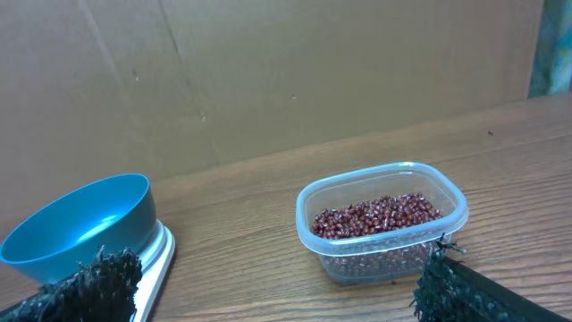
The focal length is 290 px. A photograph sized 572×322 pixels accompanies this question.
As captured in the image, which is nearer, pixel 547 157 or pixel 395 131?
pixel 547 157

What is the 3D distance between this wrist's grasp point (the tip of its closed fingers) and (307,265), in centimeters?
25.6

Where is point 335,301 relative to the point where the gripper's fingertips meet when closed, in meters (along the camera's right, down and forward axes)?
(0.051, 0.104, 0.188)

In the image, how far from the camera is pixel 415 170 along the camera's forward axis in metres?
0.329

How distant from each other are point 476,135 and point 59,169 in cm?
86.4

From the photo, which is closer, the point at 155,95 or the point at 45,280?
the point at 45,280

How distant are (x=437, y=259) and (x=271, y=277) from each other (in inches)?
10.58

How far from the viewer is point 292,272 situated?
329 mm

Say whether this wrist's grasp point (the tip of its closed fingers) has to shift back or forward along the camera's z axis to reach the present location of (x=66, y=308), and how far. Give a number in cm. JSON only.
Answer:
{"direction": "back", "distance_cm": 3.0}

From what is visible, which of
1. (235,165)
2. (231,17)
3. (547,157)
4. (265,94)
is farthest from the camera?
(235,165)

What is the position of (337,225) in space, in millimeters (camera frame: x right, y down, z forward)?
(60, 74, 322)

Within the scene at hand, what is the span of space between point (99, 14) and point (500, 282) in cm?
69.5

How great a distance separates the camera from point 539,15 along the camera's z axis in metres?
0.520

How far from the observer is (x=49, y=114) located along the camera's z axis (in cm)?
59.8

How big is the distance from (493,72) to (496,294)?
0.648 meters

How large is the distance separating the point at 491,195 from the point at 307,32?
0.392 m

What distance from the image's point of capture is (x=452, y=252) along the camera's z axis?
30.1cm

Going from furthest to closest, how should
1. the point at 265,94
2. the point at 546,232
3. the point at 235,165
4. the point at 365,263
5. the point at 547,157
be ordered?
the point at 235,165 > the point at 265,94 > the point at 547,157 > the point at 546,232 > the point at 365,263

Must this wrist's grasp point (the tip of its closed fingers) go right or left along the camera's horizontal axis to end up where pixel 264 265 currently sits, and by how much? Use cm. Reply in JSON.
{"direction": "left", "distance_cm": 2.2}

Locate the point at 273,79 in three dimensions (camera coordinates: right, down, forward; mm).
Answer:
(-19, -157, 569)

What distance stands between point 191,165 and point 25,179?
39.2 cm

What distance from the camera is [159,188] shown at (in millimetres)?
619

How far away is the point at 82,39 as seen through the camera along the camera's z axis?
53.6cm

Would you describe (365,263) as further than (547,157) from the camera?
No

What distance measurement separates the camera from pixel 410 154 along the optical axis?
0.498 metres

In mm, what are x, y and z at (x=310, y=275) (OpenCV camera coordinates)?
(30, 127, 320)

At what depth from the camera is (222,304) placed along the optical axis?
0.311m
